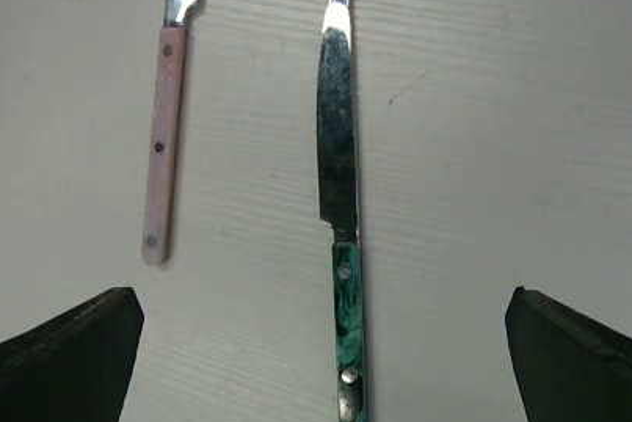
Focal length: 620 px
If sunlight bounced off a mirror at the teal-handled knife at (344, 297) and landed on the pink-handled knife at (170, 109), which way in the frame would the reflected light travel, left or right?
=> Left.
Swinging the camera to the left, is the pink-handled knife at (170, 109) lost from view earlier or later than the middle of the current shot?
=> Later.
